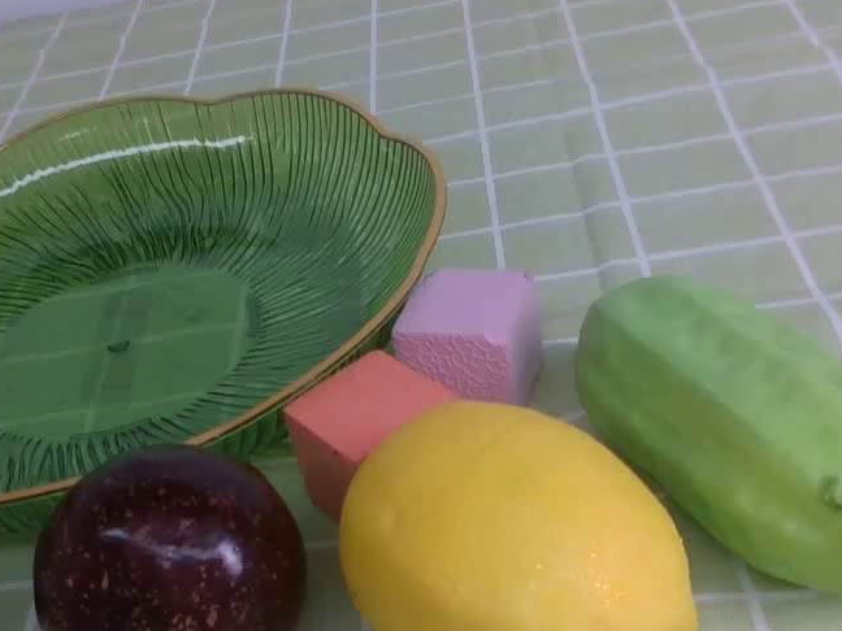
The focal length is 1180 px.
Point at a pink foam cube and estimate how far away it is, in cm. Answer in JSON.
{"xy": [469, 322], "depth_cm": 35.1}
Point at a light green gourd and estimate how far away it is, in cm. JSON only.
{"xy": [775, 443], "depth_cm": 28.1}
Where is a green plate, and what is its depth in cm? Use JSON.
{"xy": [76, 303], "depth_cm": 47.2}
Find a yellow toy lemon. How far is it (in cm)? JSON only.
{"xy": [510, 536], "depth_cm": 25.6}
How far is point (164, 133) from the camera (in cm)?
48.9
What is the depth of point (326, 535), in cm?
34.4
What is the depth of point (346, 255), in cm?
44.2
